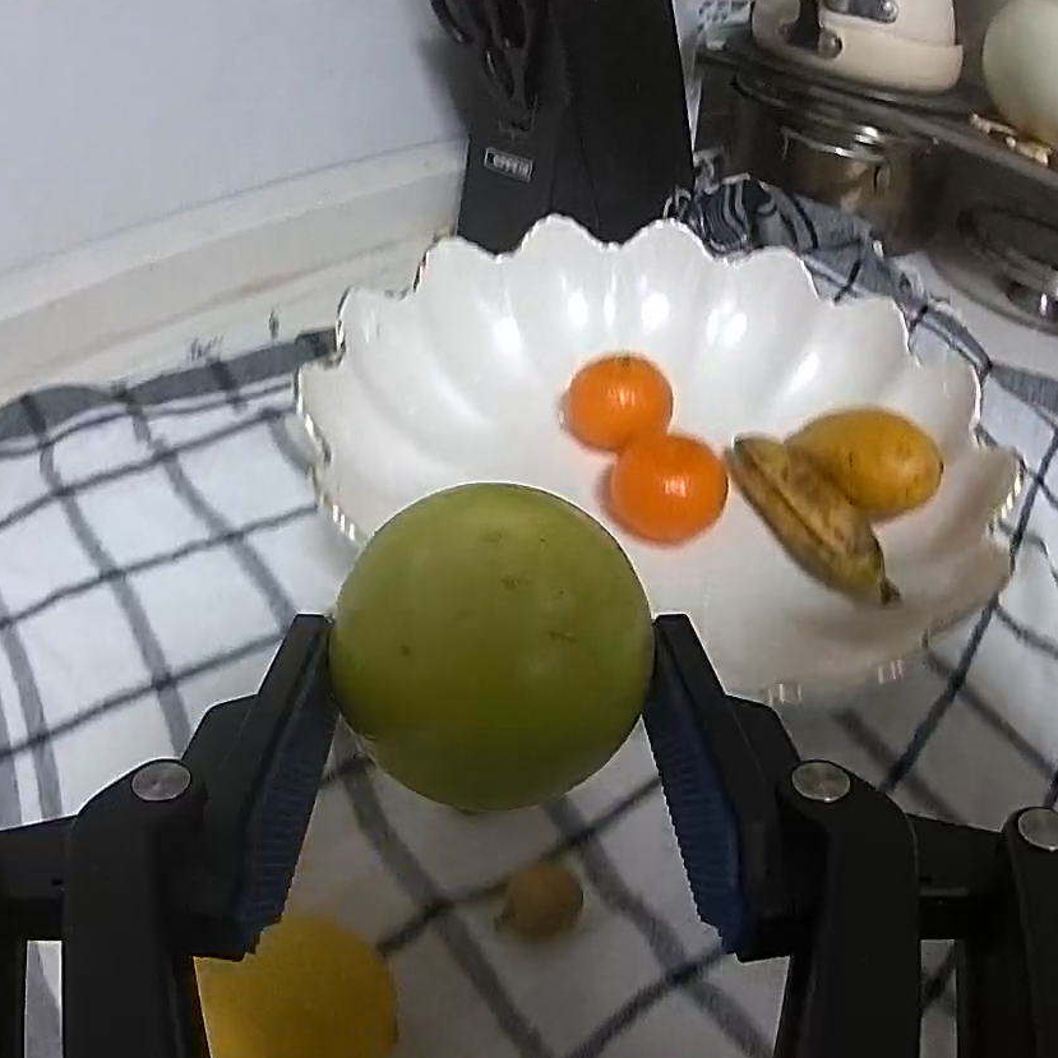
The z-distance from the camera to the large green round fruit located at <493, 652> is 9 centimeters.
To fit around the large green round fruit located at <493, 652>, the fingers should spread 4 centimeters.
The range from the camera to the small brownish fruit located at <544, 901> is 19 centimeters.
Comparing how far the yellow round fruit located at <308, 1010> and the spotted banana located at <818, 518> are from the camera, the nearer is the yellow round fruit.
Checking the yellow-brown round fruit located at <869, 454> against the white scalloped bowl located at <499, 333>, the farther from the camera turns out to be the white scalloped bowl.
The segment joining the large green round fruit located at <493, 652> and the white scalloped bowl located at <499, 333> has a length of 30 centimeters.
